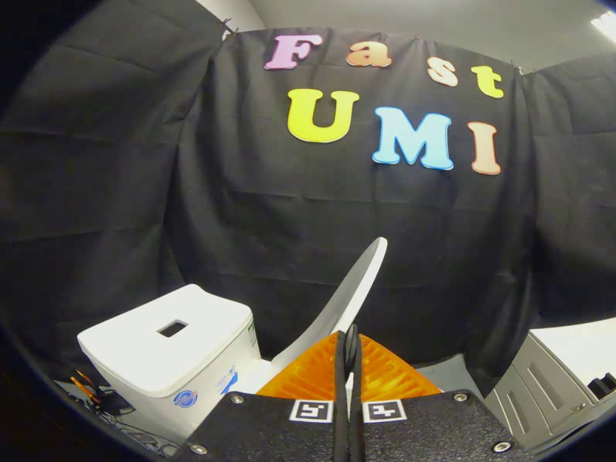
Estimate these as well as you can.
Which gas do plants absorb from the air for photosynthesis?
Carbon dioxide
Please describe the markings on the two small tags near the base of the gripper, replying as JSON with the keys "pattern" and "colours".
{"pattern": "blocky square marker codes", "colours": ["black", "white"]}
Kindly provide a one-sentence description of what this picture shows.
A gripper with orange fingers is positioned before a white toilet with its lid raised, against a dark fabric backdrop bearing colourful letters that spell "Fast UMI".
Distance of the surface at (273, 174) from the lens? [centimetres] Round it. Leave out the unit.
106
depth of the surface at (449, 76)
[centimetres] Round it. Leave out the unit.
94
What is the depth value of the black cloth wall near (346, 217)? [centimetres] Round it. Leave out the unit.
103
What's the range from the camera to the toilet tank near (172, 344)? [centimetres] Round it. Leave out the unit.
31
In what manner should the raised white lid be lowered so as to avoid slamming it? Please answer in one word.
Slowly
